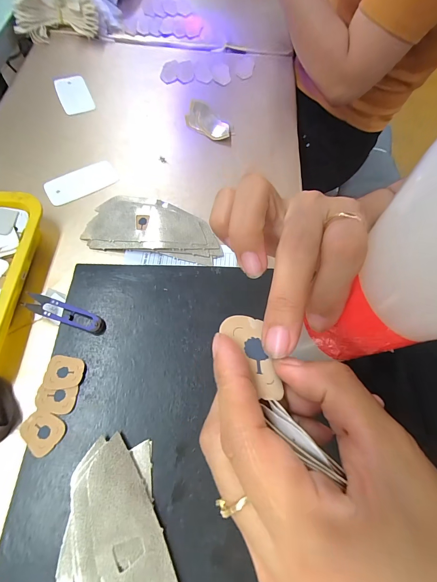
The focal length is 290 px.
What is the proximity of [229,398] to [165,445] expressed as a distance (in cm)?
22.1

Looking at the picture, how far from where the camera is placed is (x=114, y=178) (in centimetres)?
45.4

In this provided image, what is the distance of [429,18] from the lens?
0.384 metres

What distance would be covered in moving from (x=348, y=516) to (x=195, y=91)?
2.115ft

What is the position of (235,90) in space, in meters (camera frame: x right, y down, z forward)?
(0.031, -0.381, 0.553)

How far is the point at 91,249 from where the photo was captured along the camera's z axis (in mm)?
397

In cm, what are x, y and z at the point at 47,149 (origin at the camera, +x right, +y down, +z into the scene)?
(-28.2, -23.3, 47.7)

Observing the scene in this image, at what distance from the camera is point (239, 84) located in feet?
1.842

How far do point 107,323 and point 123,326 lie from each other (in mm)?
18

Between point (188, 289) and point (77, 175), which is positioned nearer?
point (188, 289)

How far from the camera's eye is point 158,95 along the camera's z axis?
1.779 feet

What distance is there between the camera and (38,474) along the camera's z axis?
270mm

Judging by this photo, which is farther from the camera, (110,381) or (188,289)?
(188,289)

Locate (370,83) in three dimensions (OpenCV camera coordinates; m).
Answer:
(0.240, -0.327, 0.460)

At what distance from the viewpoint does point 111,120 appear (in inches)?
20.07

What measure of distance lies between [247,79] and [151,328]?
53.2cm

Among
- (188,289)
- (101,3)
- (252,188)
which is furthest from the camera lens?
(101,3)

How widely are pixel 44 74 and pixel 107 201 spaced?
32.0 centimetres

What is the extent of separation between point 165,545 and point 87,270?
0.286m

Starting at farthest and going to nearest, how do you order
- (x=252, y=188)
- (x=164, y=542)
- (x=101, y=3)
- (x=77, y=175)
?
(x=101, y=3), (x=77, y=175), (x=164, y=542), (x=252, y=188)

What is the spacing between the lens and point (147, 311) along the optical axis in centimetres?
34.3

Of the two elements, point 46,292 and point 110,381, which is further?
point 46,292

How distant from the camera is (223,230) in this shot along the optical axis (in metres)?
0.163
